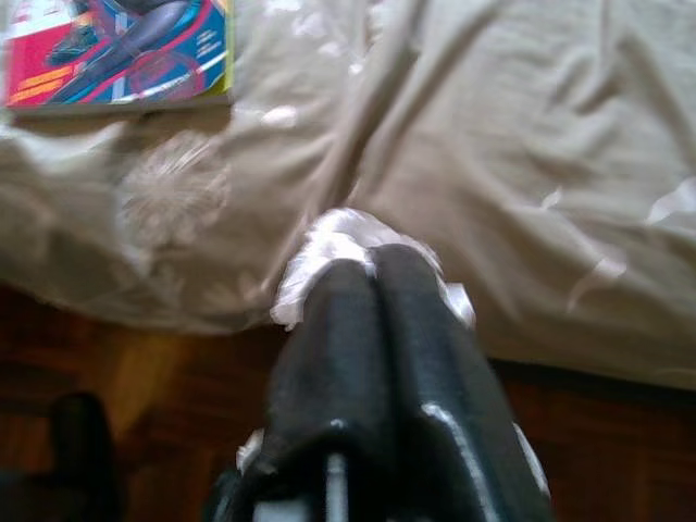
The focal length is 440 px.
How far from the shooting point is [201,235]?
0.311 metres

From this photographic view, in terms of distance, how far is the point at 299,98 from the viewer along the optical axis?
292mm

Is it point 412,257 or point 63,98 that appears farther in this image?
point 63,98

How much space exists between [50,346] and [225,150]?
80.0 centimetres

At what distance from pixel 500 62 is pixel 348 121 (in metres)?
0.113

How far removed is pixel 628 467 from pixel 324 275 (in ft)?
3.512

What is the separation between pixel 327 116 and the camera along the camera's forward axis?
0.291 meters

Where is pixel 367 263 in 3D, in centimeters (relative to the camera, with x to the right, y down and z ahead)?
(0.5, 0.1, 8.9)

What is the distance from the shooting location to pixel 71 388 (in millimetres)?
852

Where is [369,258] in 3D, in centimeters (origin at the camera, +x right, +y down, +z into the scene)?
(0.5, 0.0, 9.4)

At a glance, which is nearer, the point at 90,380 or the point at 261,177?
the point at 261,177

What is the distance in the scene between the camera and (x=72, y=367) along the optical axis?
85.7 centimetres

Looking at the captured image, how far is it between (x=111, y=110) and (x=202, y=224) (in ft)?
0.307

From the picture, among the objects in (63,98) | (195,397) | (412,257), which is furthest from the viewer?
(195,397)

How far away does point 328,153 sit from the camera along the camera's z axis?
0.290 m

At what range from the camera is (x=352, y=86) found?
0.955 ft

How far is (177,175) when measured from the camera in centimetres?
29.7

